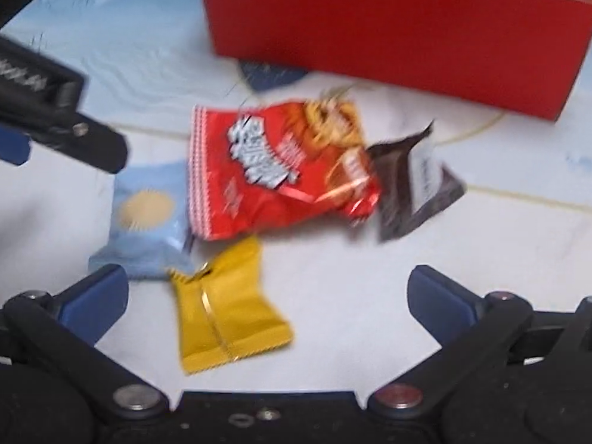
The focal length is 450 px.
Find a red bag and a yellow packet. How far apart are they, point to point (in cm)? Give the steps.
Red bag: at (274, 165), depth: about 24.7 cm
Yellow packet: at (226, 306), depth: about 20.4 cm
Offset in the image plane: about 7.0 cm
Depth offset = 24.7 - 20.4 = 4.3 cm
Straight-line distance = sqrt(offset in the image plane^2 + depth offset^2) = sqrt(7.0^2 + 4.3^2) = 8.2 cm
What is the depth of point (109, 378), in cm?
6.0
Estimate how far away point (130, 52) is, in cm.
38.1
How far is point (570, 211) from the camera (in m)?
0.239
